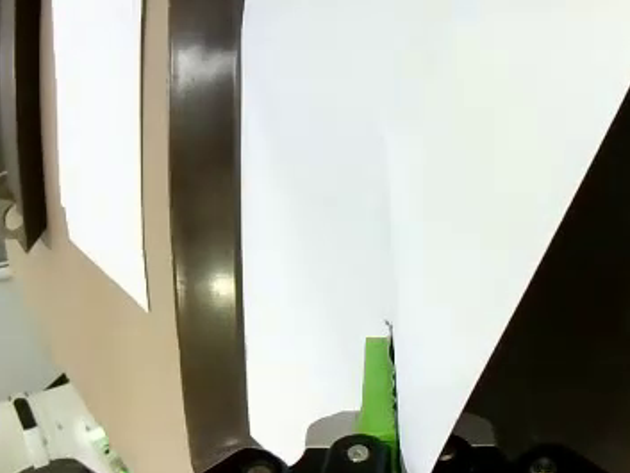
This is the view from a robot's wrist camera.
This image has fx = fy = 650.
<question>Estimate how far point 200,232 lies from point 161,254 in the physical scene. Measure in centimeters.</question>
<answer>That's roughly 10.5 centimeters.</answer>
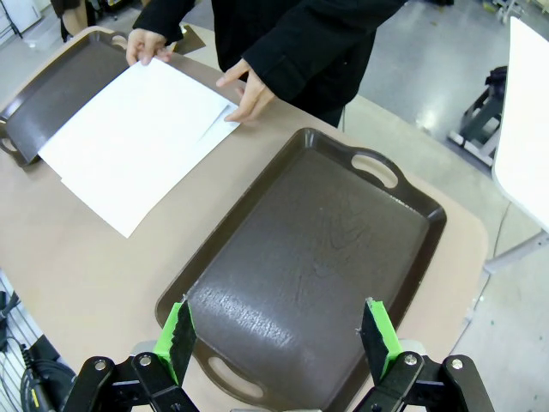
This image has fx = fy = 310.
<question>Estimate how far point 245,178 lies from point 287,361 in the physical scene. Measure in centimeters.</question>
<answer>That's roughly 28.5 centimeters.</answer>
